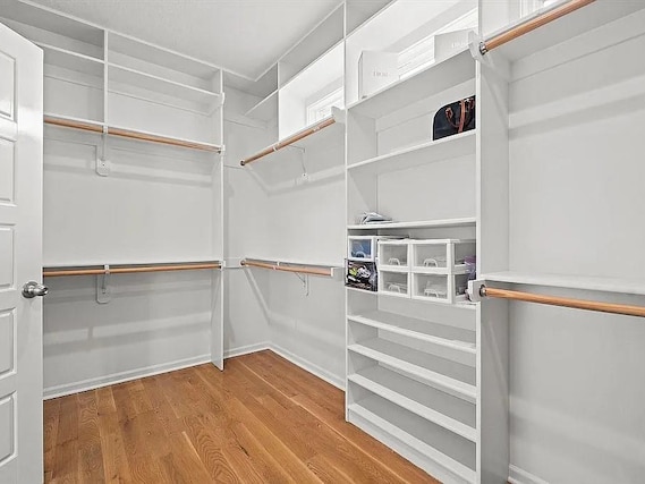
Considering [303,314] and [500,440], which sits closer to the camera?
[500,440]

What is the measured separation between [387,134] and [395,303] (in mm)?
1030

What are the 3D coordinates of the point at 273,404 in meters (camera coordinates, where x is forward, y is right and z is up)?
(2.41, -0.32, -1.09)

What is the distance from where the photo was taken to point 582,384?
136 centimetres

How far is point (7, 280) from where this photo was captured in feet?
5.19

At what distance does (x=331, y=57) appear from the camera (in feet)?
8.03

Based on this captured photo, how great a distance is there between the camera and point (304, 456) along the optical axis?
1820 mm

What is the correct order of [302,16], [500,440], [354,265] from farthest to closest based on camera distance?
[302,16]
[354,265]
[500,440]

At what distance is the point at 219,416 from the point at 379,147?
1.95 metres

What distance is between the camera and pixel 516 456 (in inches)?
61.3

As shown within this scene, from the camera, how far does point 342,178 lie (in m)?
2.59

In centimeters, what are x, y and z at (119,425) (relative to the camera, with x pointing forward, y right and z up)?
(218, -121, -110)

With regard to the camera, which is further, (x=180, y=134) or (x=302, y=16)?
(x=180, y=134)

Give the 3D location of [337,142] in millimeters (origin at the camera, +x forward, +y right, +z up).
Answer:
(2636, 112, 737)

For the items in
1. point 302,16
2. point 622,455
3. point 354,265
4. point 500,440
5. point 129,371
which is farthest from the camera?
point 129,371

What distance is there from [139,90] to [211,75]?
61cm

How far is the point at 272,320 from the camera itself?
3.55 meters

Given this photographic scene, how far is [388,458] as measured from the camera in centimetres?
176

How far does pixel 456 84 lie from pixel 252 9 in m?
1.46

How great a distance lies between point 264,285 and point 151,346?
1.11 meters

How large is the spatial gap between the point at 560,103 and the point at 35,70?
2328 millimetres

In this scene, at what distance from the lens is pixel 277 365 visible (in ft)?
10.3
